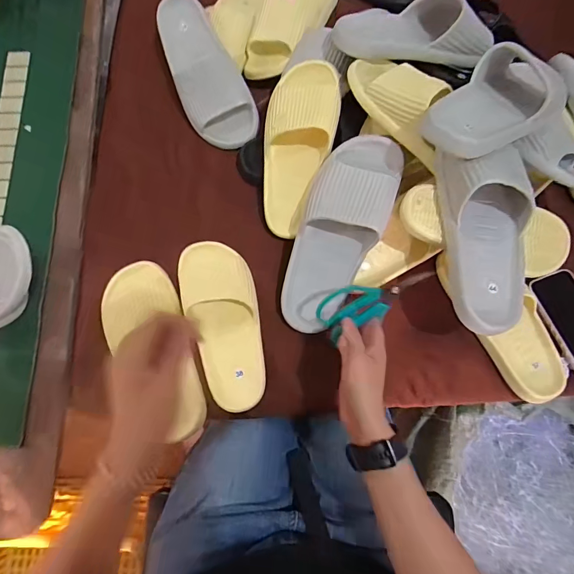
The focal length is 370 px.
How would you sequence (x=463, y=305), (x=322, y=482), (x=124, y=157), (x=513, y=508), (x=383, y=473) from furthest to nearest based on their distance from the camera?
1. (x=513, y=508)
2. (x=124, y=157)
3. (x=322, y=482)
4. (x=463, y=305)
5. (x=383, y=473)

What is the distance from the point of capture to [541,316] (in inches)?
21.04

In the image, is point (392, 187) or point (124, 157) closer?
point (392, 187)

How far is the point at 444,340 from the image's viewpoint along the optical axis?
52.8cm

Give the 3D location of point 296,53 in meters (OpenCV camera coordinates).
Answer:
(0.014, -0.371, 0.586)

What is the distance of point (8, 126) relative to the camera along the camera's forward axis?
24.13 inches

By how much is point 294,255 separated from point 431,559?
0.370 m

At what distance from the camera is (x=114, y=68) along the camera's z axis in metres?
0.650

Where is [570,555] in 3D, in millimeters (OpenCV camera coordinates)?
(582, 552, 761)

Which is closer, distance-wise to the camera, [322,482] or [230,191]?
[322,482]

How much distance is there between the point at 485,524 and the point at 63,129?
3.565 feet

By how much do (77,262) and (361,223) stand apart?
0.417 meters

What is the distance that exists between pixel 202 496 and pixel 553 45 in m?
1.065

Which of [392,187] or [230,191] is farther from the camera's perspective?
[230,191]

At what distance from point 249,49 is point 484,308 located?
557 mm

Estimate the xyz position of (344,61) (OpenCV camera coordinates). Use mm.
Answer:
(83, -323, 530)

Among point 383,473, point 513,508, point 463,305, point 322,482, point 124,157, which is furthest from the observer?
point 513,508

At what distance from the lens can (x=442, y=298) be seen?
51.7 cm

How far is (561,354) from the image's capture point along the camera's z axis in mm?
521

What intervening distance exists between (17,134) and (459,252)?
0.708 m

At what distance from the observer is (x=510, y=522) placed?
0.757m

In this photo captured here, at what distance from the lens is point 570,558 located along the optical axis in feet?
2.494

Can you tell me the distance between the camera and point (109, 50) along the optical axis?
0.661 metres
